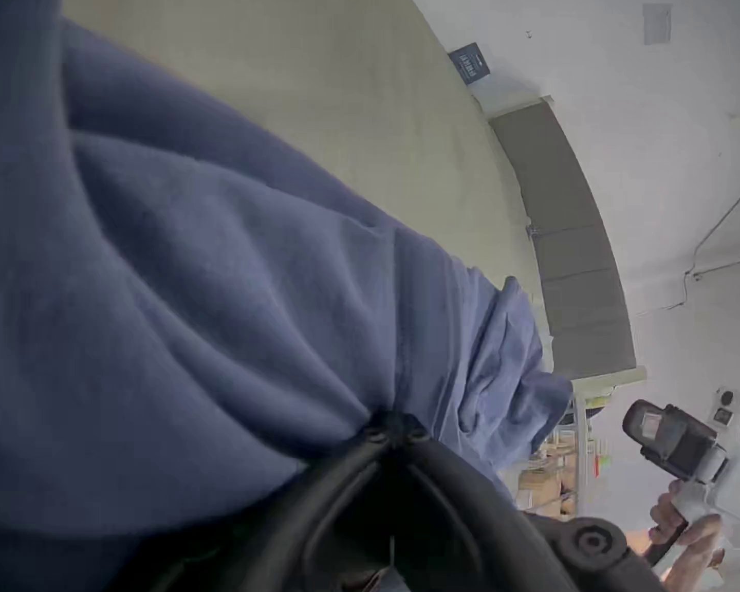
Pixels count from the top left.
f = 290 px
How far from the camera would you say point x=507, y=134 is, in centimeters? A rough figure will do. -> 101 centimeters.
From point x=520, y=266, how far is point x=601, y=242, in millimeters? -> 438 millimeters.
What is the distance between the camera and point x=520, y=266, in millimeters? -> 616 millimeters.
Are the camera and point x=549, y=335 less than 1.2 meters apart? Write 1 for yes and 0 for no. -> 1
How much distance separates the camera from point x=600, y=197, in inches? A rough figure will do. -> 67 inches.
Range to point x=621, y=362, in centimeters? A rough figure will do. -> 65 centimeters.
